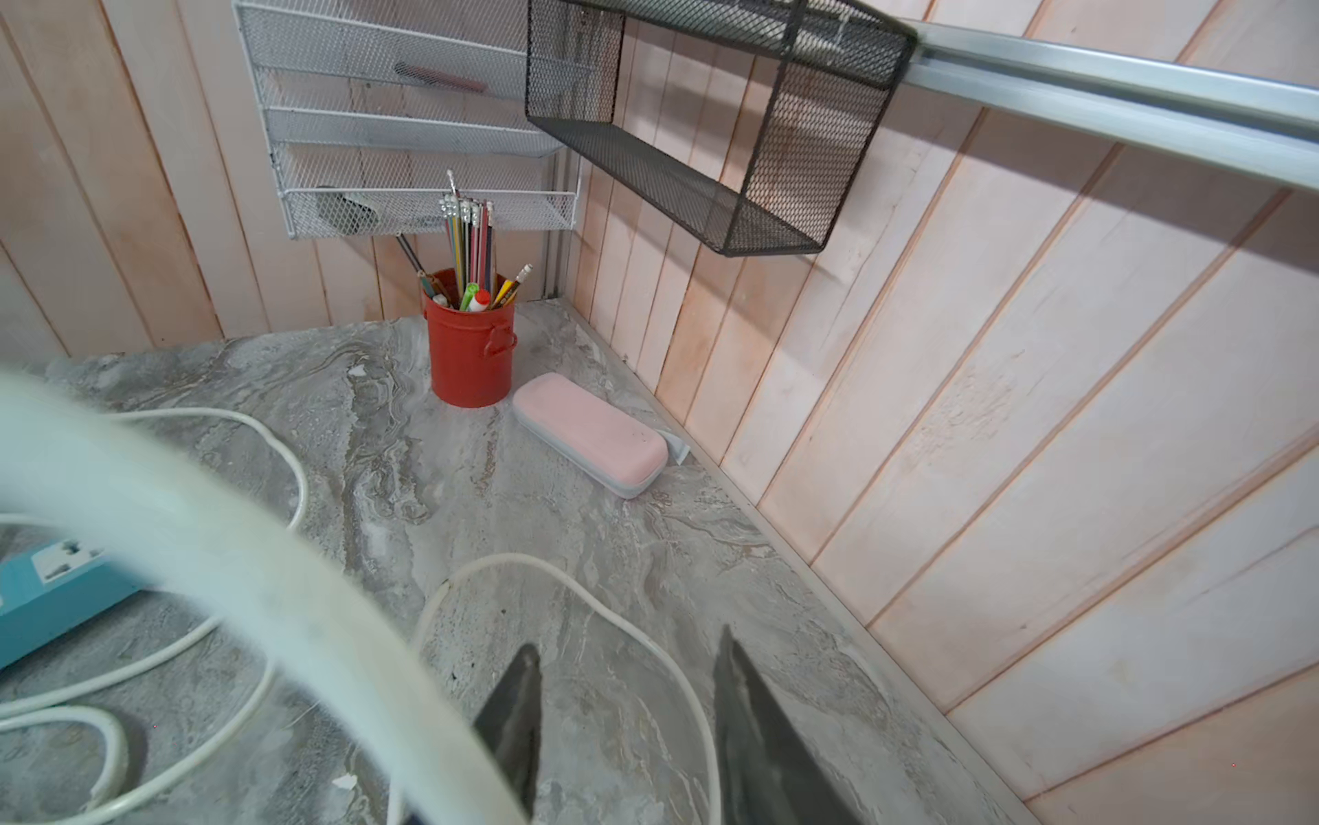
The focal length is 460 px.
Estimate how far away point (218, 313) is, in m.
0.565
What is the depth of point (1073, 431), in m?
0.291
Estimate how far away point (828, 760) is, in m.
0.331
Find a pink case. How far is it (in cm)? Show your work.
Location: (606, 442)
Edges: (526, 384), (656, 476)
Size in the image = √((656 - 526)² + (476 - 384)²) = 159 px
Real size ≈ 17.1 cm
Distance from the camera = focal length × real size / size in the image = 460 × 17.1 / 159 = 49.5 cm
